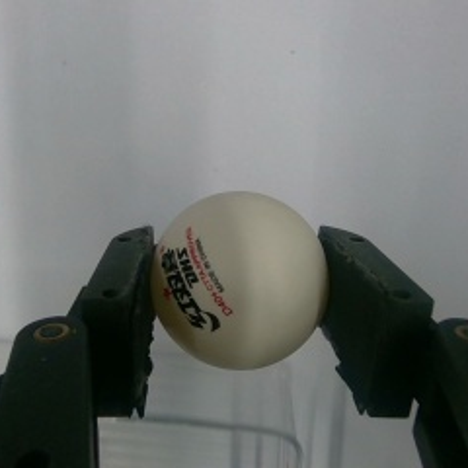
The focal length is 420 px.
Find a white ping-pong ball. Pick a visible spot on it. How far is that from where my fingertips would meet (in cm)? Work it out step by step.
Where the fingertips would meet: at (235, 262), depth ≈ 11.4 cm
White ping-pong ball: at (254, 264), depth ≈ 7.6 cm
Forward = object depth − fingertip depth = 7.6 − 11.4 = -3.8 cm
Right of the fingertips ≈ 0.0 cm
Down from the fingertips ≈ -0.2 cm
Distance = √(forward² + right² + down²) = √((-3.8)² + 0.0² + (-0.2)²) = 3.8 cm
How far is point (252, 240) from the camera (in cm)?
7.8
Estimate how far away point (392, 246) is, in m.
0.240
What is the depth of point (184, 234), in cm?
8.2
